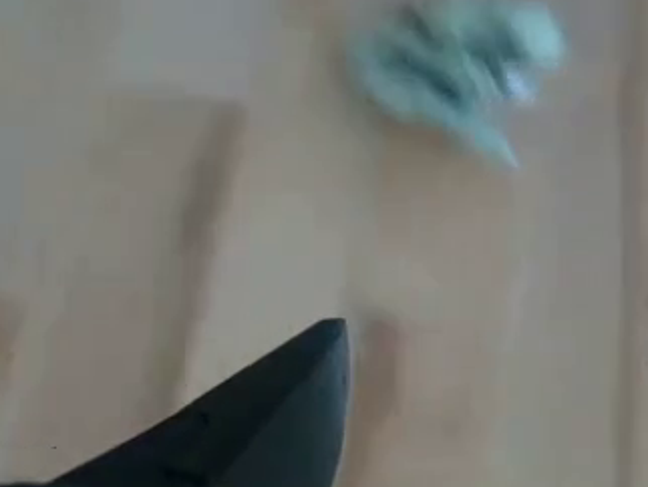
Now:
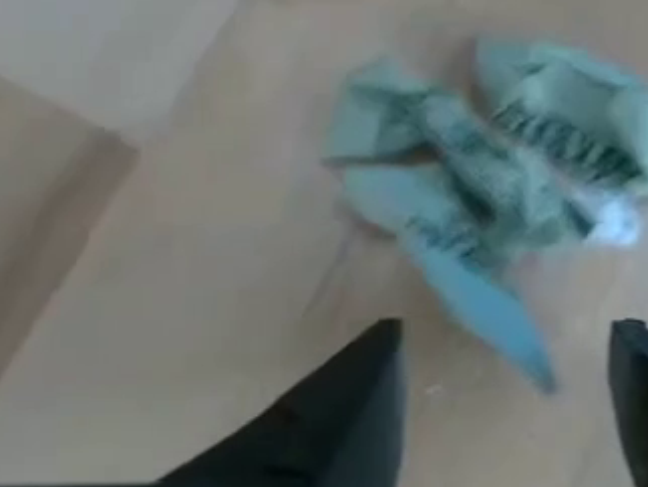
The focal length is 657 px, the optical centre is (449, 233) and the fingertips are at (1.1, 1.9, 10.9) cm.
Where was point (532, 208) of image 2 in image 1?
[475, 83]
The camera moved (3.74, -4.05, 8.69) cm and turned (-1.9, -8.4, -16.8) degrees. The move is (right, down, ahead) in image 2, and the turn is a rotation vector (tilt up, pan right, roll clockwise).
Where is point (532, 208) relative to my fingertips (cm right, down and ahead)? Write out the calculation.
Same point in image 1: (475, 83)
Lens distortion: small
Without the rotation = (475, 83) rotated by (1.9, 8.4, 16.8) degrees = (619, 85)
Parallax in y = 85 - 208 = -123 px
Pixels from centre = 85 - 233 = -148 px
Depth = (focal length * move down - pixels from centre * move ahead) / parallax = (657 * (-4.05) - (-148) * 8.69) / (-123) = (-2660.85 - (-1286.12)) / (-123) = -1374.73 / (-123) = 11.2 cm
Right of the camera = (x - centre x) * depth / focal length = (532 - 449) * 11.2 / 657 = 1.4 cm
Down from the camera = (y - centre y) * depth / focal length = (208 - 233) * 11.2 / 657 = -0.4 cm
From the fingertips = (right, down, depth) - fingertips = (1.4, -0.4, 11.2) - (1.1, 1.9, 10.9) = (0.3, -2.3, 0.3) cm
Between the fingers? no
